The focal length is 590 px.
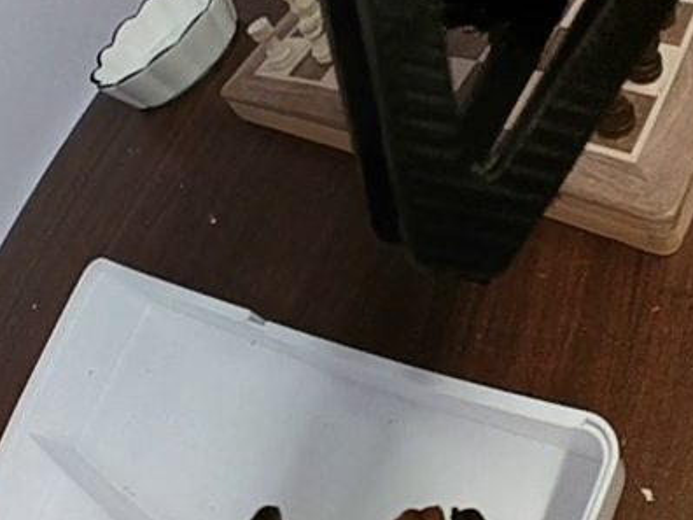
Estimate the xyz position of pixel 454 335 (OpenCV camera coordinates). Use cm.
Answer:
(4.2, 3.0, 22.7)

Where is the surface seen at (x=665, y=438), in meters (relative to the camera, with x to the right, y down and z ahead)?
(0.104, 0.059, 0.167)

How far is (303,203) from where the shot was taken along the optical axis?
309 mm

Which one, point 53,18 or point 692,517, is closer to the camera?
point 692,517

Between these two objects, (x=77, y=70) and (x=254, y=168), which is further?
(x=77, y=70)

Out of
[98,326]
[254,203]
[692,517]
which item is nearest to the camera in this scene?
[692,517]

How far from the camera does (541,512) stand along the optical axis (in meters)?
0.173

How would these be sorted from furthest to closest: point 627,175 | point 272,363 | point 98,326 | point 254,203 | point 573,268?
point 254,203
point 98,326
point 272,363
point 573,268
point 627,175

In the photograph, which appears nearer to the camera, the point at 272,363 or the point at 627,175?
the point at 627,175

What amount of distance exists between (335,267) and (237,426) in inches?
3.38

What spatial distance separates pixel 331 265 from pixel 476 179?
198 mm

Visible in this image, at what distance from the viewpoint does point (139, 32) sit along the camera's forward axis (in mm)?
493

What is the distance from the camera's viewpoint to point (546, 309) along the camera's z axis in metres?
0.212

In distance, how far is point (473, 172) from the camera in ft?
0.265

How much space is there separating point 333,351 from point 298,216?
0.121 metres

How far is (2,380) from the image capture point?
38.0 cm

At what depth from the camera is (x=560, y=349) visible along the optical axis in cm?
20.2

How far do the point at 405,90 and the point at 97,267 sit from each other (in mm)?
270

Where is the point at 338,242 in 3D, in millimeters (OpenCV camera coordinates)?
(-4, -8, 282)

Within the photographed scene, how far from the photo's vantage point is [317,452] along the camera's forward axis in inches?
8.89

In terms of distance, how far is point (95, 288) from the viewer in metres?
0.300

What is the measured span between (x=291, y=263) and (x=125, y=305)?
0.102 meters

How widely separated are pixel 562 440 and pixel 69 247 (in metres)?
0.380
